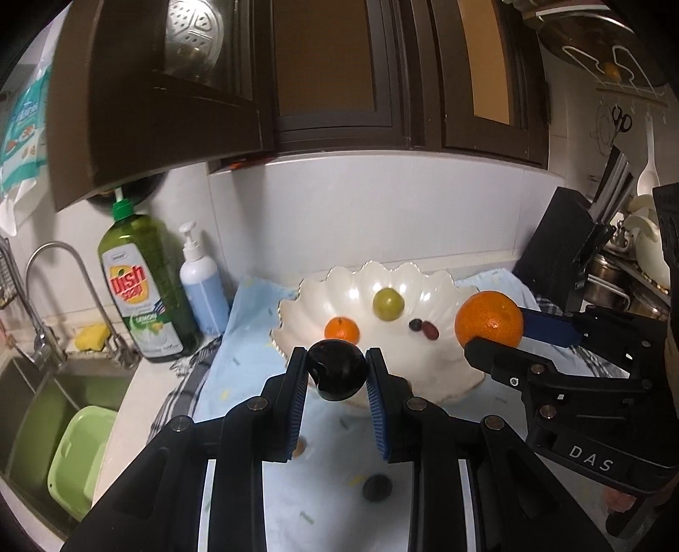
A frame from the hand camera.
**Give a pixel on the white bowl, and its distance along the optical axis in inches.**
[425, 276], 16 inches

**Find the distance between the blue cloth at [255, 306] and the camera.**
16 inches

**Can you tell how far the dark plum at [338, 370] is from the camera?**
4 inches

